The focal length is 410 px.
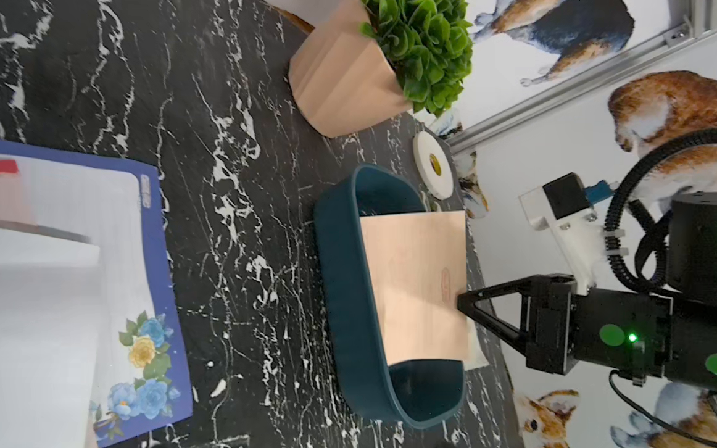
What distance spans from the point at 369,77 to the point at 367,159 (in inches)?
6.87

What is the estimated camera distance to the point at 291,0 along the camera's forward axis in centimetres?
53.4

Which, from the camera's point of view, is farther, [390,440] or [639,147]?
[639,147]

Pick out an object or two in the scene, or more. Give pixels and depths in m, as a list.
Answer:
- bordered sheets (123, 279): 0.242 m

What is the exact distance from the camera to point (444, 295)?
1.381 feet

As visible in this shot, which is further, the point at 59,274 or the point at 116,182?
the point at 116,182

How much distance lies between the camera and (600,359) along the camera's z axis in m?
0.34

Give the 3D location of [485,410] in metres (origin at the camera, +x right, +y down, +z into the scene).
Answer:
(0.185, 0.263, 0.648)

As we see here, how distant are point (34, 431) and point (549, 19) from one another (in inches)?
30.33

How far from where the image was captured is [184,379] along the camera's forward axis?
257mm

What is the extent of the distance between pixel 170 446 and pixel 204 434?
26 millimetres

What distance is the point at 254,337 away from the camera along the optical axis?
32.2 centimetres

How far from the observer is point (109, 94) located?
0.910 ft

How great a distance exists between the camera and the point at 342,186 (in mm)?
401

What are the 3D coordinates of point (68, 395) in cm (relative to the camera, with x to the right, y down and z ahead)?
(-15.4, 8.5, 19.9)

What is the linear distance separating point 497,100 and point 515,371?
485 mm

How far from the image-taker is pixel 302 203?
1.403 ft

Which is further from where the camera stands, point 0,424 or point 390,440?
point 390,440
